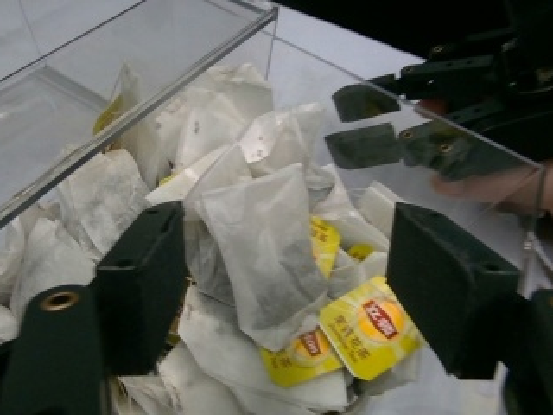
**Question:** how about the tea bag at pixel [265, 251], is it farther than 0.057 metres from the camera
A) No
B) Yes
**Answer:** B

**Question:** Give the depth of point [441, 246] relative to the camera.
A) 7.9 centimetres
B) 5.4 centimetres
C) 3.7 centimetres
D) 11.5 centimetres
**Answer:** A

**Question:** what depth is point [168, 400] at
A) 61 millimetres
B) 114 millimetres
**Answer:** B

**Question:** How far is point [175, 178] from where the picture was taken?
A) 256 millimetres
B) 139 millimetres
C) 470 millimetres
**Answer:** B

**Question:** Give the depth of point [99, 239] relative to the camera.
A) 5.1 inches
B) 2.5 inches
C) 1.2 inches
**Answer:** A

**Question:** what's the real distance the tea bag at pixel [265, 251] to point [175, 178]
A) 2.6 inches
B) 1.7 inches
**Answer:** B

